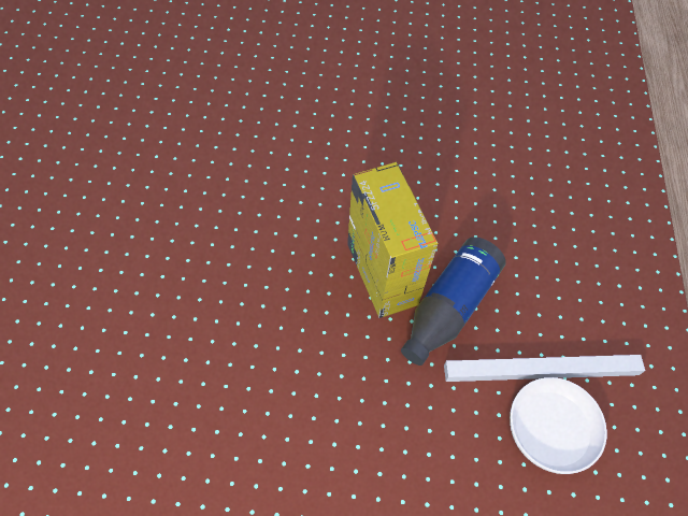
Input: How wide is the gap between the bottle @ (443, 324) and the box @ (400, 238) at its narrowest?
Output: 0.4 centimeters
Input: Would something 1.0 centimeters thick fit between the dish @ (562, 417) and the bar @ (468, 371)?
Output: nope
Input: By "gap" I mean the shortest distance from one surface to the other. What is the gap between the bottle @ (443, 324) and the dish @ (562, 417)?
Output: 9.2 centimeters
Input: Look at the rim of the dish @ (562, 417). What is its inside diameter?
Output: 10.2 centimeters
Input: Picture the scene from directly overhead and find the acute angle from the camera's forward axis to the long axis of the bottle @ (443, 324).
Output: 33°
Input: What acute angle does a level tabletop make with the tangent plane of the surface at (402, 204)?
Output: 0°
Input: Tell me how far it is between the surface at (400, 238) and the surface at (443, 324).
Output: 12.7 centimeters
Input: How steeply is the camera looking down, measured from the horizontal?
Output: 61°
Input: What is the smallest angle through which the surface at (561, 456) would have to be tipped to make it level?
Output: 0°
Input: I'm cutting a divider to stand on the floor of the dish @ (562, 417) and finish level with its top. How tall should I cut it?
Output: 1.9 centimeters
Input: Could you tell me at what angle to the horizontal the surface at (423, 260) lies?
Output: 90°
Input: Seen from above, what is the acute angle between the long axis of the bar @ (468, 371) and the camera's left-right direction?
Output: 3°
